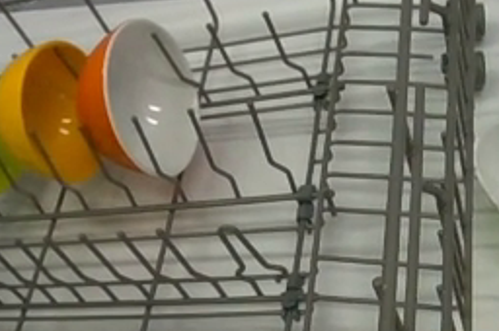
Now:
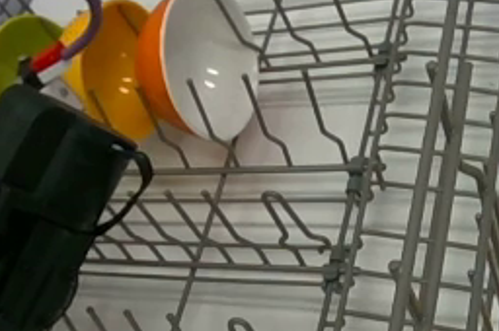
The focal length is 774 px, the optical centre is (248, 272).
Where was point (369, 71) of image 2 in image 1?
[309, 101]
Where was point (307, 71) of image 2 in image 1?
[251, 103]
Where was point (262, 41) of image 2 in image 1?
[200, 77]
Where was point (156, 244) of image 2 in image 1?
[109, 284]
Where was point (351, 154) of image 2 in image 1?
[299, 183]
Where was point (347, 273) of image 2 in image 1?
[307, 300]
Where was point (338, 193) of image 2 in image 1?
[289, 222]
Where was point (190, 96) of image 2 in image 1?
[135, 133]
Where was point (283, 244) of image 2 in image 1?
[240, 275]
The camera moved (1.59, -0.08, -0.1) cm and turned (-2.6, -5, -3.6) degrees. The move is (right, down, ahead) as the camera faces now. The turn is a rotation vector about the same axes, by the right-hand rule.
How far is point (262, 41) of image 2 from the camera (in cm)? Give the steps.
In image 1: (200, 77)
Lens distortion: small
With the camera's turn undone = (200, 77) rotated by (2.6, 5, 3.6) degrees = (281, 39)
Shift in x = 281 − 262 = 19 px
Pixels from centre = 281 − 248 = 33 px
Depth = (focal length × move right − pixels from centre × move ahead) ÷ shift = (774 × 1.59 − 33 × (-0.1)) ÷ 19 = (1230.66 − (-3.3)) ÷ 19 = 1233.96 ÷ 19 = 64.9 cm
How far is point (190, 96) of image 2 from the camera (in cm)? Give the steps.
In image 1: (135, 133)
Lens distortion: small
With the camera's turn undone = (135, 133) rotated by (2.6, 5, 3.6) degrees = (213, 93)
Shift in x = 213 − 190 = 23 px
Pixels from centre = 213 − 248 = -35 px
Depth = (focal length × move right − pixels from centre × move ahead) ÷ shift = (774 × 1.59 − (-35) × (-0.1)) ÷ 23 = (1230.66 − 3.5) ÷ 23 = 1227.16 ÷ 23 = 53.4 cm
